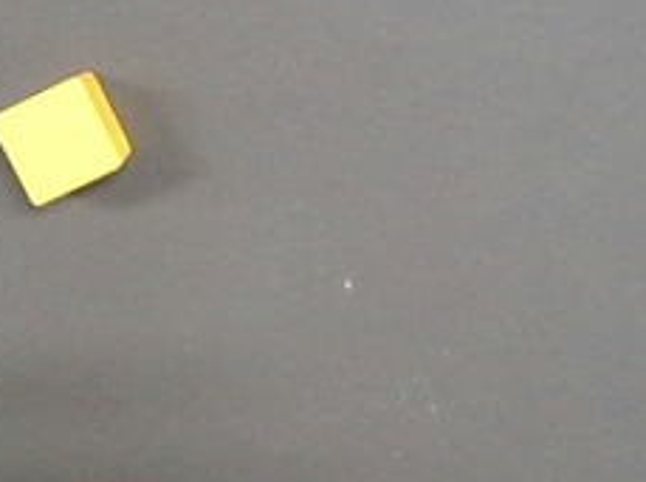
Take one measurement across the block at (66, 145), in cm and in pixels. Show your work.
Actual size ≈ 5.1 cm
Edges: (40, 93), (87, 186)
Size in pixels = sqrt((87 - 40)^2 + (186 - 93)^2) = 104 px
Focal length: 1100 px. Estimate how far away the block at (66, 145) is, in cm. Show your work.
Depth = focal length * actual size / size in pixels = 1100 * 5.1 / 104 = 53.9 cm
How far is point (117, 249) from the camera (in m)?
0.60
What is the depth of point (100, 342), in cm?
61.2
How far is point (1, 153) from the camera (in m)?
0.59
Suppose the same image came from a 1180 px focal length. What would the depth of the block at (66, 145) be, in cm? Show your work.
Depth = focal length * actual size / size in pixels = 1180 * 5.1 / 104 = 57.9 cm
